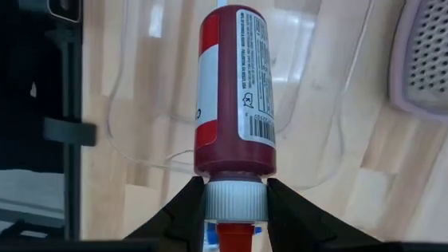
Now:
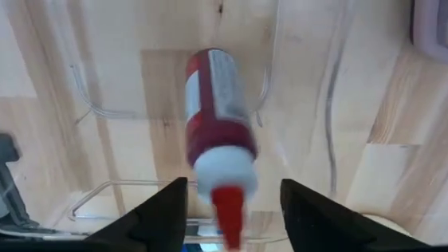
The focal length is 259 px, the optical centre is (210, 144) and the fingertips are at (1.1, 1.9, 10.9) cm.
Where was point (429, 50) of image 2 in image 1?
[399, 104]
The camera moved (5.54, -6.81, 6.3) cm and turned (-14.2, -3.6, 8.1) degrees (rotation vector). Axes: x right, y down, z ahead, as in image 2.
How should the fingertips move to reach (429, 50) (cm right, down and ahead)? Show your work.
Match in image 1: (399, 104)
Lens distortion: small
With the camera's turn undone = (399, 104) rotated by (14.2, 3.6, -8.1) degrees = (430, -2)
Disparity in y = -2 - 50 = -52 px
Pixels from centre = -2 - 144 = -146 px
Depth = (focal length · move down - pixels from centre · move ahead) / disparity = (259 · (-6.81) - (-146) · 6.3) / (-52) = (-1763.79 - (-919.8)) / (-52) = -843.99 / (-52) = 16.2 cm
Right of the camera ≈ 13.8 cm
Down from the camera ≈ -6.0 cm
Offset = (right, down, depth) - fingertips = (13.8, -6.0, 16.2) - (1.1, 1.9, 10.9) = (12.7, -7.9, 5.3) cm
Between the fingers? no
